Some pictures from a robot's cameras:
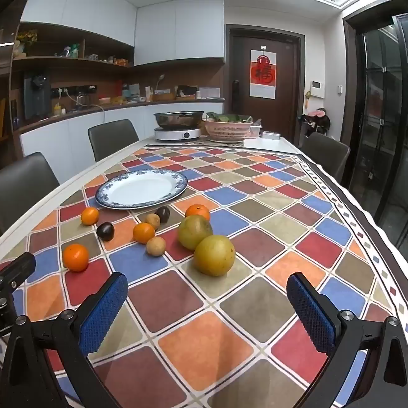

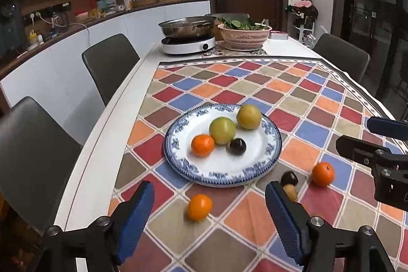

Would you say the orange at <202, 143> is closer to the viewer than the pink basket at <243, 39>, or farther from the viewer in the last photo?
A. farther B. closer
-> B. closer
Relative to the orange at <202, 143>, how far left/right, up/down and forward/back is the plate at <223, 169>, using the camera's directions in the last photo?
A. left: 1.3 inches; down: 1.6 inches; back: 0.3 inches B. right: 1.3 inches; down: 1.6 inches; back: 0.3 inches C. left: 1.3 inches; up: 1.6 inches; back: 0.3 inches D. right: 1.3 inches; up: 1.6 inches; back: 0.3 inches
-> B. right: 1.3 inches; down: 1.6 inches; back: 0.3 inches
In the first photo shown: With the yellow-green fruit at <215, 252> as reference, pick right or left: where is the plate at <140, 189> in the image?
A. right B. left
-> B. left
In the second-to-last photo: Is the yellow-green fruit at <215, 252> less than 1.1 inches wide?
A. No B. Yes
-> A. No
